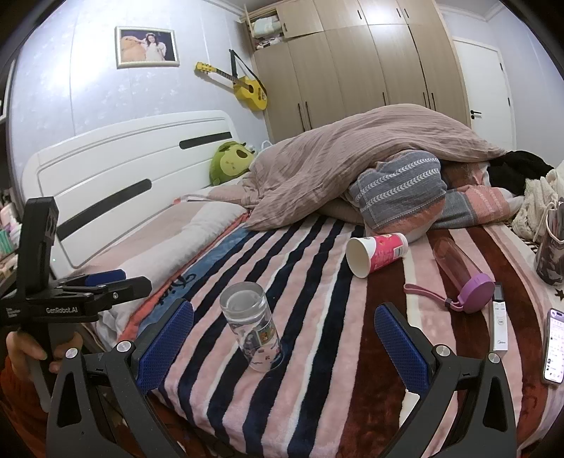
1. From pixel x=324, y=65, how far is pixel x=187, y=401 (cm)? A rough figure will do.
244
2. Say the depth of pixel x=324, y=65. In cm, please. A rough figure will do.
158
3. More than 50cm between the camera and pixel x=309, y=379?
no
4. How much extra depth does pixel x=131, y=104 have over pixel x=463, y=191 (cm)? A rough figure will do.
30
